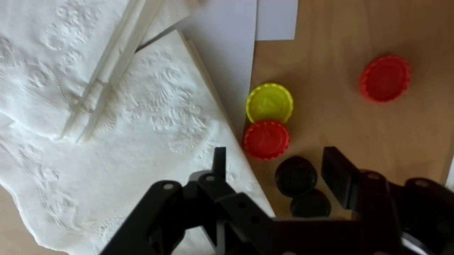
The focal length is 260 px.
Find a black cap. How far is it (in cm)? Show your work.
Pixel: (295, 176)
Edge pixels: (276, 184), (314, 168)
Apparent size = √((314 - 276)² + (184 - 168)²) = 41 px
True size ≈ 3.0 cm
Depth = focal length × true size / apparent size = 260 × 3.0 / 41 = 19.0 cm
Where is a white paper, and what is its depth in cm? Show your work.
Pixel: (276, 11)
Edge pixels: (257, 20), (296, 20)
Apparent size = 296 - 257 = 39 px
True size ≈ 2.4 cm
Depth = focal length × true size / apparent size = 260 × 2.4 / 39 = 16.0 cm
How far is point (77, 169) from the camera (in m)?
0.172
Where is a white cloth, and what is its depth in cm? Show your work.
Pixel: (78, 185)
Edge pixels: (25, 222), (227, 120)
Apparent size = √((227 - 25)² + (222 - 120)²) = 226 px
True size ≈ 15.2 cm
Depth = focal length × true size / apparent size = 260 × 15.2 / 226 = 17.5 cm
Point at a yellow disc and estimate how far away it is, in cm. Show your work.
Pixel: (270, 100)
Edge pixels: (246, 102), (293, 103)
Apparent size = √((293 - 246)² + (103 - 102)²) = 47 px
True size ≈ 3.1 cm
Depth = focal length × true size / apparent size = 260 × 3.1 / 47 = 17.1 cm
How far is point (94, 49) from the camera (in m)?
0.138
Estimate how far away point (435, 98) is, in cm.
18.2
